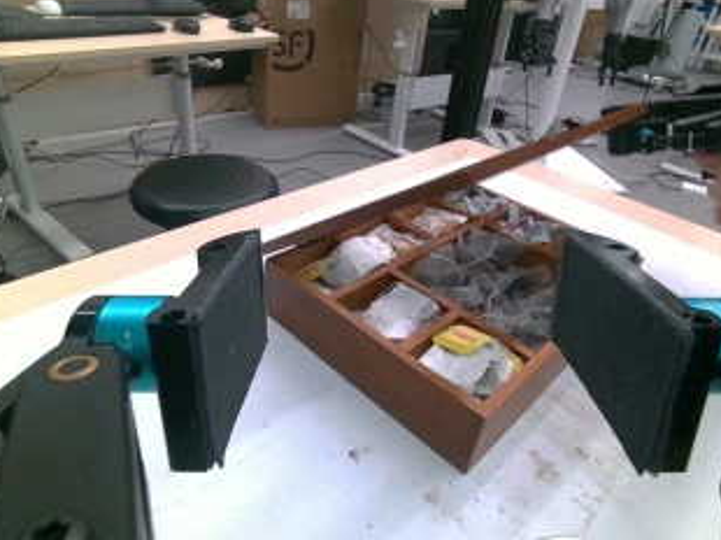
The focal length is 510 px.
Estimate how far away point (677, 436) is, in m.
0.074
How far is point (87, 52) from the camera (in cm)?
117.3
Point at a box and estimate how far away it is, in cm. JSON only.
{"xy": [305, 70], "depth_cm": 256.3}
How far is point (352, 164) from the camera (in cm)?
239.0
